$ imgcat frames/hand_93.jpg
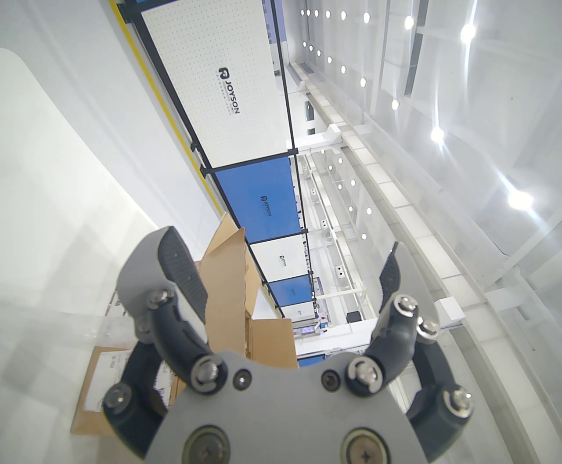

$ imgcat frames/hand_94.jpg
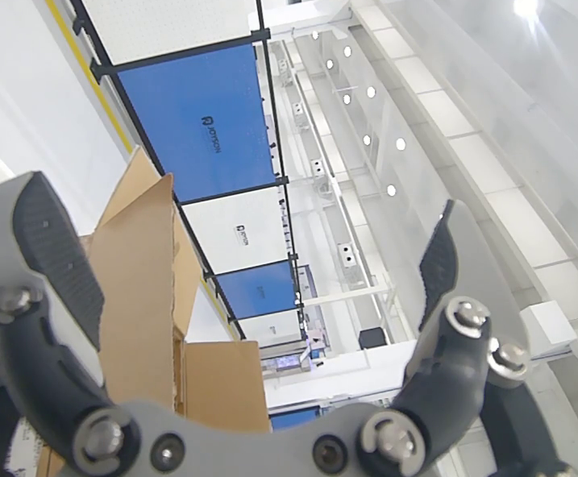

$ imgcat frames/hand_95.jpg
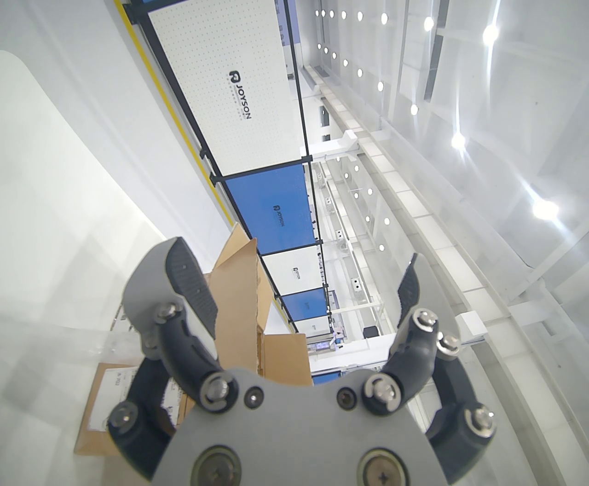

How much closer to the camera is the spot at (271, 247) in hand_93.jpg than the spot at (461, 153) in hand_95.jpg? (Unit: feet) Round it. 3 ft
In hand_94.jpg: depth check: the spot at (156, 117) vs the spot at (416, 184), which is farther the spot at (416, 184)
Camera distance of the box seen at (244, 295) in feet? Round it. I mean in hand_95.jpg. about 1 ft
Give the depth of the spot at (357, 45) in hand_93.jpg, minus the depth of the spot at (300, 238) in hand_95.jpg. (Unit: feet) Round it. 9 ft
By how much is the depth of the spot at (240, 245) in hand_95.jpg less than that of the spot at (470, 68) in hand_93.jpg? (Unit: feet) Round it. 10 ft
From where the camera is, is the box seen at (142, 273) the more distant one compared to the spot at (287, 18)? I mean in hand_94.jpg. no
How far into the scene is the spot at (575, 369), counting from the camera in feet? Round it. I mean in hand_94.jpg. about 16 ft
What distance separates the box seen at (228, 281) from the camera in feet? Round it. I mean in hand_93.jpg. about 1 ft
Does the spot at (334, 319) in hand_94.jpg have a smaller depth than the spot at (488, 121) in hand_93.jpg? no
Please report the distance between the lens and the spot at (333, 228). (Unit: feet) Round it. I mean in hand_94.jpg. about 25 ft
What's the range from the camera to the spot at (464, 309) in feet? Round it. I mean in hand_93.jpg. about 14 ft
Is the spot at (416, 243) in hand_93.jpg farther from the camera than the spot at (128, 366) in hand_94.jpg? yes
